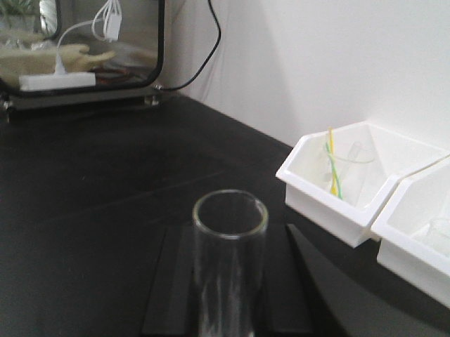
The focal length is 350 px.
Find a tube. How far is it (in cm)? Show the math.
Pixel: (226, 269)
Endpoints: (194, 262), (263, 262)
Size in pixels = 263 - 194 = 69 px
Actual size ≈ 1.8 cm
Distance = focal length × actual size / size in pixels = 350 × 1.8 / 69 = 9.1 cm
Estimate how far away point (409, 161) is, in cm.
61.3
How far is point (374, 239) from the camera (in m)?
0.514
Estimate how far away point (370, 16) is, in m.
0.635
